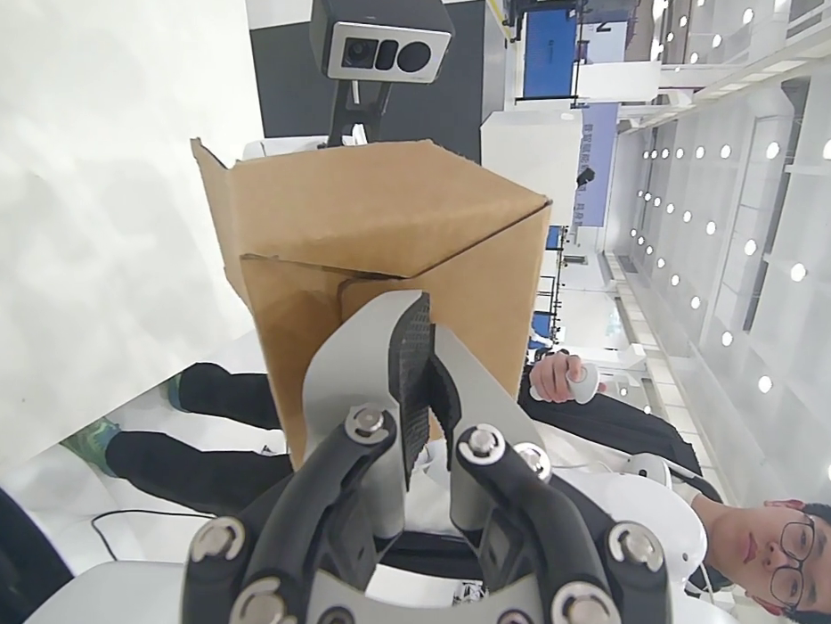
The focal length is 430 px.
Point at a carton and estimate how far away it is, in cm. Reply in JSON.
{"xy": [377, 230], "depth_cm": 12.0}
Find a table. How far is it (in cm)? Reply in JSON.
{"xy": [4, 123], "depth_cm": 32.4}
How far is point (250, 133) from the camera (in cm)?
60.0
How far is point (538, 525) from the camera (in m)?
0.072
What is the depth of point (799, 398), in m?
4.606
